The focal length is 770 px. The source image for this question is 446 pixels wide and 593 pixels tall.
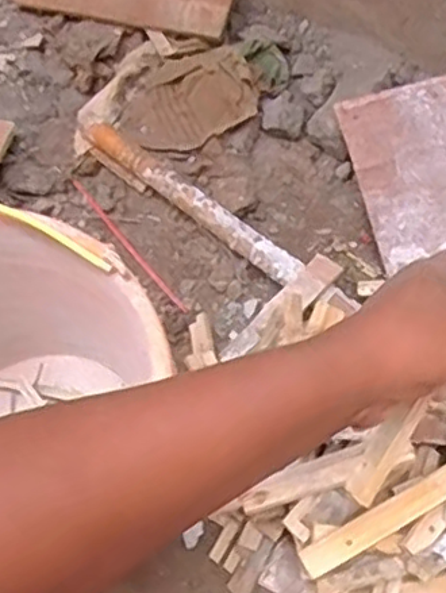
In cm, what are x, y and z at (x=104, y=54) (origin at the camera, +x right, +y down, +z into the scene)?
(-16.5, -33.9, 110.6)

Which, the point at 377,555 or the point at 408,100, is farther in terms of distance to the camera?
the point at 408,100

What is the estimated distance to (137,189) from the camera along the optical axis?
39.97 inches

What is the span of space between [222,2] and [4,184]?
405mm

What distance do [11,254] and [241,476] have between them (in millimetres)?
468

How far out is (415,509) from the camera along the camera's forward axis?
632 millimetres

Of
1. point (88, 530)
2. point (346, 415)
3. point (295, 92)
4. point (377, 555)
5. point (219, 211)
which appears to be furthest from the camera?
point (295, 92)

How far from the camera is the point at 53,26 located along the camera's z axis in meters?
1.143

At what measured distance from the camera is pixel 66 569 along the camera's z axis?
296mm

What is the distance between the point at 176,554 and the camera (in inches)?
29.40

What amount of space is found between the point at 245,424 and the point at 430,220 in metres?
0.649

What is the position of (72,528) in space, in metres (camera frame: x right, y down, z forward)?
(-0.057, 0.089, 0.295)

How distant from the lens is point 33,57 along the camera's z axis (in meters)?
1.129

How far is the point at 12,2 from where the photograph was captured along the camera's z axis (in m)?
1.176

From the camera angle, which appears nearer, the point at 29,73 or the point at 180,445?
the point at 180,445

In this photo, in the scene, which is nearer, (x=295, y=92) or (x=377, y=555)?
(x=377, y=555)

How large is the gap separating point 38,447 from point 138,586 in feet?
1.631

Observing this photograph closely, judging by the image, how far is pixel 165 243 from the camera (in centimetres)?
97.1

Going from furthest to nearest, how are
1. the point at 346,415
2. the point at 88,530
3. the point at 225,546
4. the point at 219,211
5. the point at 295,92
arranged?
1. the point at 295,92
2. the point at 219,211
3. the point at 225,546
4. the point at 346,415
5. the point at 88,530

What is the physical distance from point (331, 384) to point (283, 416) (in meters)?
0.027

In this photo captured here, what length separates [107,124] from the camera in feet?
3.379

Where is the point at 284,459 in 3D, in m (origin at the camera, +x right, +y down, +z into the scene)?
(0.029, 0.076, 0.354)

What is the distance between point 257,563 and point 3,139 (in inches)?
24.38
